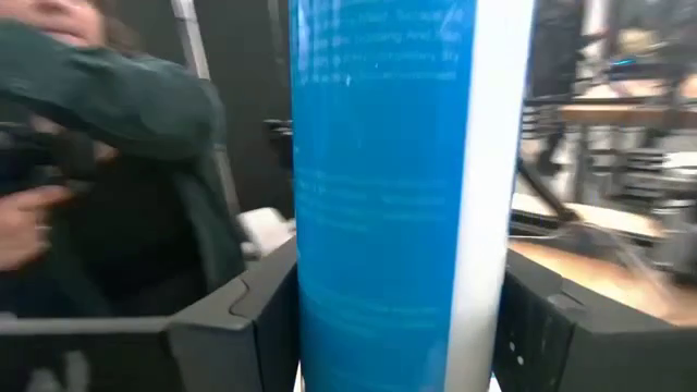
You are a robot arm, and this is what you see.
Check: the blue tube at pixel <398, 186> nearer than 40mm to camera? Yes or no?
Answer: No.
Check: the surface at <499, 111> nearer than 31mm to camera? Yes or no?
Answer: No.
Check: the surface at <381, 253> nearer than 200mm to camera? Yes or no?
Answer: Yes.
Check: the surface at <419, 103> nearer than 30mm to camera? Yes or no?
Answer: No.
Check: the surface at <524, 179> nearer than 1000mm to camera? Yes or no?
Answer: Yes.
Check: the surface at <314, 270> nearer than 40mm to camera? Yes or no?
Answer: No.
